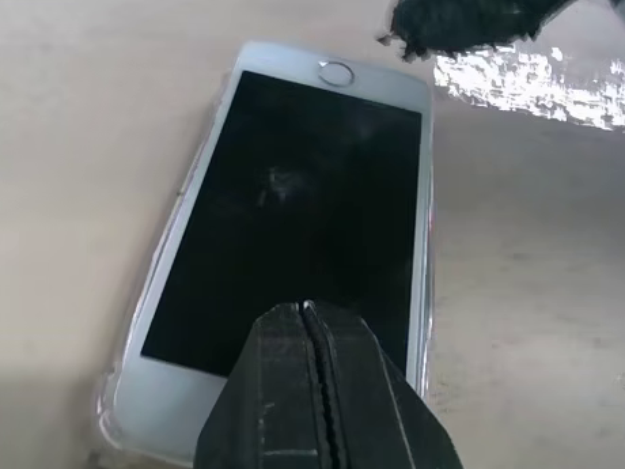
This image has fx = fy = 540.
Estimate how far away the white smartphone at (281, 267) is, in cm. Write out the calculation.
Real size: about 6.0 cm
Opposite edges: (169, 227), (430, 320)
Size in the image = sqrt((430 - 169)^2 + (320 - 227)^2) = 277 px
Depth = focal length * real size / size in the image = 540 * 6.0 / 277 = 11.7 cm
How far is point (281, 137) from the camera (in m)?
0.136
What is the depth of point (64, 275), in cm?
11.3
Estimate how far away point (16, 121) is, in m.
0.140
